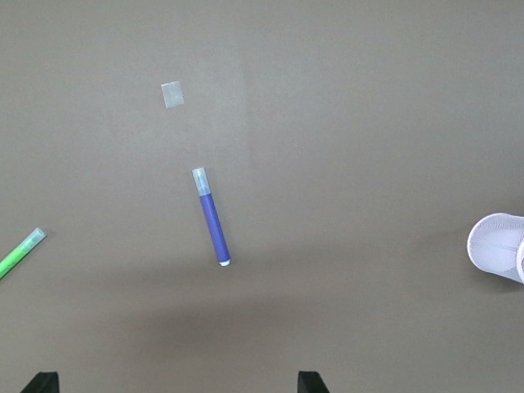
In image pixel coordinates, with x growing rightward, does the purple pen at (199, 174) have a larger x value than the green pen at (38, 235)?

yes

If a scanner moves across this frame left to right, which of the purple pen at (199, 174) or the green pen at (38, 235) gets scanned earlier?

the green pen

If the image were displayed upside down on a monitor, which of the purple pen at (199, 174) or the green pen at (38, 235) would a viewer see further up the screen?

the green pen

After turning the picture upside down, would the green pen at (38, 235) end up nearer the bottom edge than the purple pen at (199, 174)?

no

